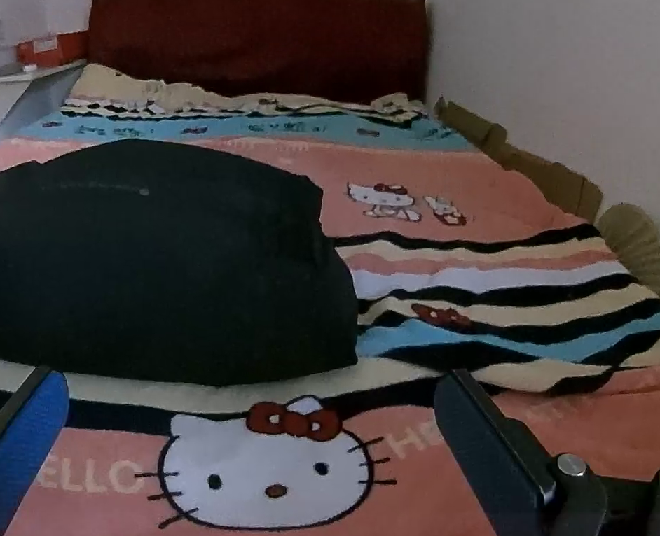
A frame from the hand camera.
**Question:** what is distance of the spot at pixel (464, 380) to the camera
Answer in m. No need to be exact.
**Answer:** 0.1

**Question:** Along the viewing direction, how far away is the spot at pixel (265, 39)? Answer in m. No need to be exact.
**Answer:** 1.5

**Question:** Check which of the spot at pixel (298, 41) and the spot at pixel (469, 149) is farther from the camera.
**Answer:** spot at pixel (298, 41)

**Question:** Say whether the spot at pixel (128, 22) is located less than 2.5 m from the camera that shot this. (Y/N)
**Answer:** Y

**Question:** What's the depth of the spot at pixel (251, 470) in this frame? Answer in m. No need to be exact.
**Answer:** 0.3

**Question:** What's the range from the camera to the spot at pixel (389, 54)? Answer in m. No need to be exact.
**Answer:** 1.7

